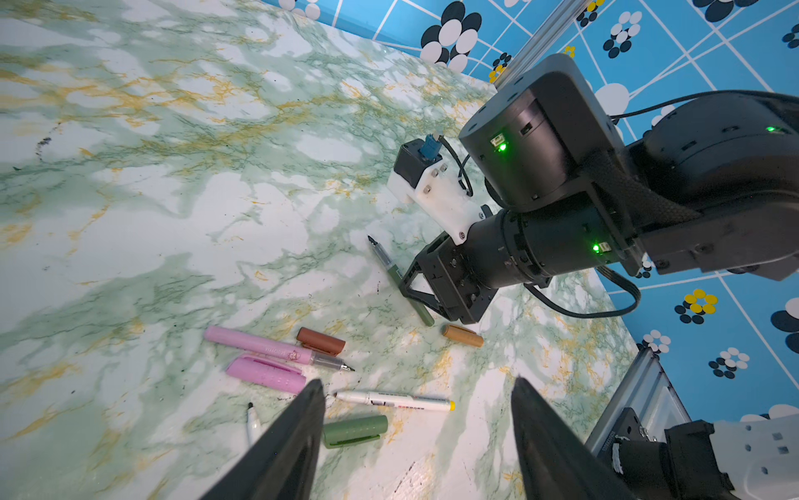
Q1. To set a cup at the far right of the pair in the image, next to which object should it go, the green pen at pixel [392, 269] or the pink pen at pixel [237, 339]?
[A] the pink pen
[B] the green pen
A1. [B] the green pen

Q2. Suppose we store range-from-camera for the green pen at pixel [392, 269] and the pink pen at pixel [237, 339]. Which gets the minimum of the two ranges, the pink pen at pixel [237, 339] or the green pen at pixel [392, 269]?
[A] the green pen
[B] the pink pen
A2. [B] the pink pen

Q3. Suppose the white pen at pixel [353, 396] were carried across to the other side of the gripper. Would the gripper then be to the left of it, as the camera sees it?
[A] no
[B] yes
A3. [B] yes

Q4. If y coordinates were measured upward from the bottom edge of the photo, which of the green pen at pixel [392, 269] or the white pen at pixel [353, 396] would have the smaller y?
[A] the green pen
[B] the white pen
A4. [B] the white pen

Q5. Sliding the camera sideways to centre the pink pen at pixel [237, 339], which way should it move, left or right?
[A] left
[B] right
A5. [A] left

